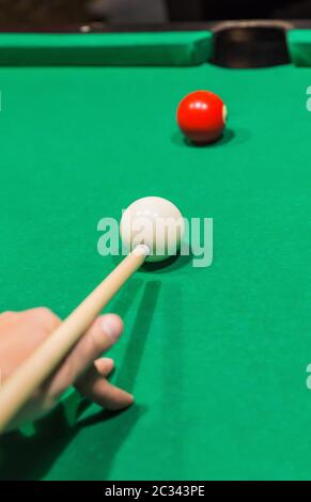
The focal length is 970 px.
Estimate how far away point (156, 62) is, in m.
1.30
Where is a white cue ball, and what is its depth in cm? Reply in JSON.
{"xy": [153, 226], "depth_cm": 83.3}
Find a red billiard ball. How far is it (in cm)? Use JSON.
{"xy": [202, 116], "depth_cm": 106.0}
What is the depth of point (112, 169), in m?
1.05
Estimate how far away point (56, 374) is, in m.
0.66
